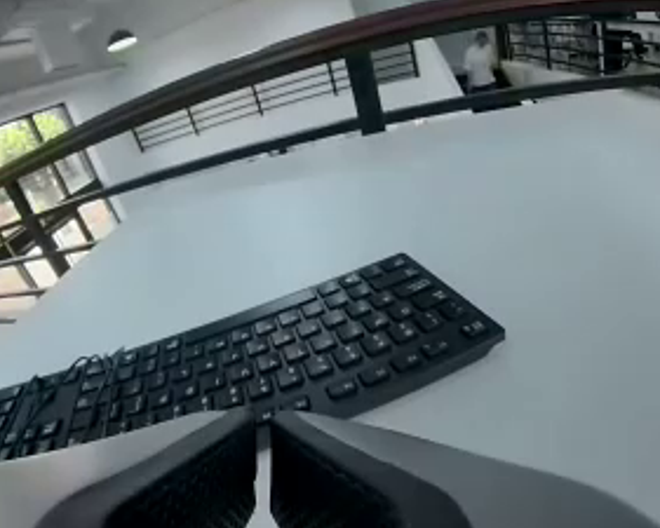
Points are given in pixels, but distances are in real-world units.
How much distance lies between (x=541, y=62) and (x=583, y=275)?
4775 mm

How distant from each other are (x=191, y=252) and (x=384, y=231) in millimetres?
233

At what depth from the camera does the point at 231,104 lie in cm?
496.2

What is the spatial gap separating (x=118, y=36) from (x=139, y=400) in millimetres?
5091

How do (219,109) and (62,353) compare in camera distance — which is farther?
(219,109)

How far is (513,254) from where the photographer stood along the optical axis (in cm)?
26.9

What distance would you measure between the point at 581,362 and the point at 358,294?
144 mm

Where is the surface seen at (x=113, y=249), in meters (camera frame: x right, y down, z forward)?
(-0.330, -0.018, 0.484)

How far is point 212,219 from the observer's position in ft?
1.619

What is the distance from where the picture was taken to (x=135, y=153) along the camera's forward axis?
5.029 m

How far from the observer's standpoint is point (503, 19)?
57.3 centimetres

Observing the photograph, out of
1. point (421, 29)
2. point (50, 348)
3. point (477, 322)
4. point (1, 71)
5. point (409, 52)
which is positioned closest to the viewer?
point (477, 322)

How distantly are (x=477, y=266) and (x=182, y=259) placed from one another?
31.9 centimetres

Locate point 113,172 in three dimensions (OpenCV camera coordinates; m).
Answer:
(-3.281, -1.383, 4.689)

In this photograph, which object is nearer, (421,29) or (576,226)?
(576,226)

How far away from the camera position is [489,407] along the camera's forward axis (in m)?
0.169

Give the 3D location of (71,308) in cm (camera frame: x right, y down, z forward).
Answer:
(-30.1, 5.9, 35.3)

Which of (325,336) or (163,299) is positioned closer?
(325,336)

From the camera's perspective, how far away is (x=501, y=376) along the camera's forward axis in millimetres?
183

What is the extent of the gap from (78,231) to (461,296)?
5590 mm

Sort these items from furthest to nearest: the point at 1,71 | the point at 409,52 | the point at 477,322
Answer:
1. the point at 409,52
2. the point at 1,71
3. the point at 477,322

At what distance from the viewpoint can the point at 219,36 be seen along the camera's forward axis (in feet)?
13.806

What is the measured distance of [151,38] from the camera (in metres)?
4.182
